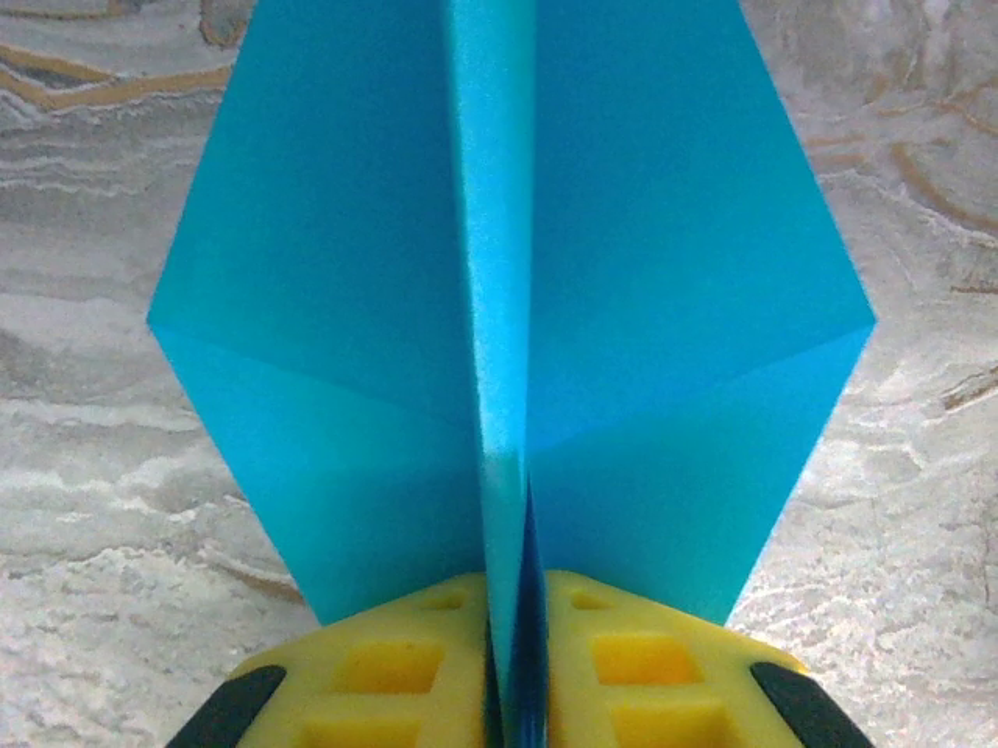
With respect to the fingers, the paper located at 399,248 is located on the left.
